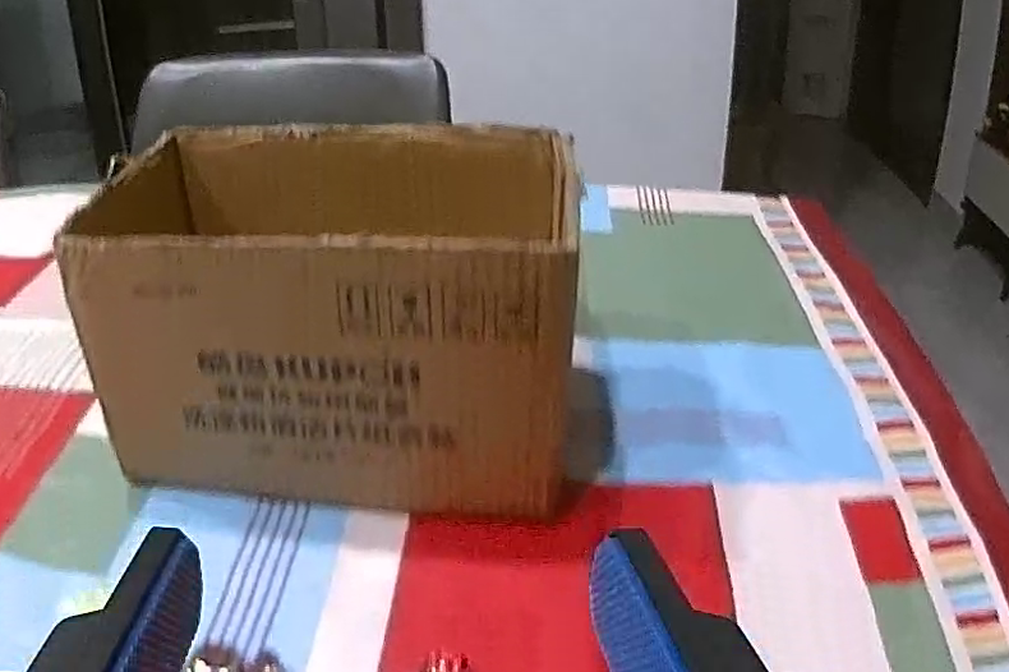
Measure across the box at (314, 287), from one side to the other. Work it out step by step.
Actual span: about 20.4 cm
Edges: (303, 497), (324, 128)
Span in pixels = sqrt((324 - 303)^2 + (497 - 128)^2) = 370 px
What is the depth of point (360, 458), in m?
0.37
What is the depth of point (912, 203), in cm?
240.5
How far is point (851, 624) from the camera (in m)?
0.30
